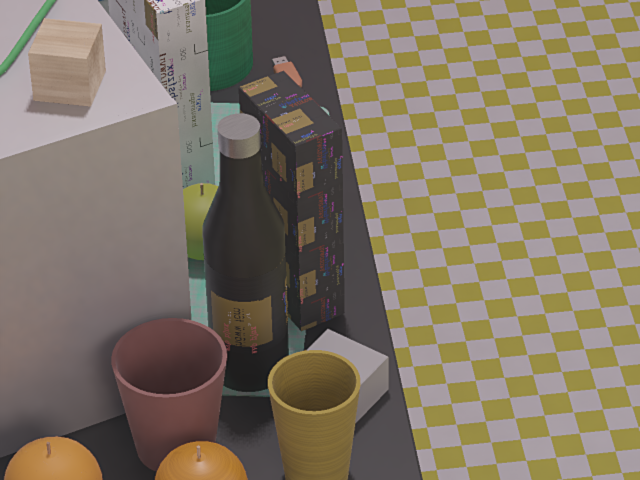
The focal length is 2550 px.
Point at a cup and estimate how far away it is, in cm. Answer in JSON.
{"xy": [170, 371], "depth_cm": 187.5}
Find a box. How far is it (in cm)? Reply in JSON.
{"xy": [303, 192], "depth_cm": 188.3}
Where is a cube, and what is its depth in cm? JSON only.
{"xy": [67, 62], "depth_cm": 172.7}
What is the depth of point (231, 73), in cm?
220.5
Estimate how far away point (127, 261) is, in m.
1.816
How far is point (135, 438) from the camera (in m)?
1.851
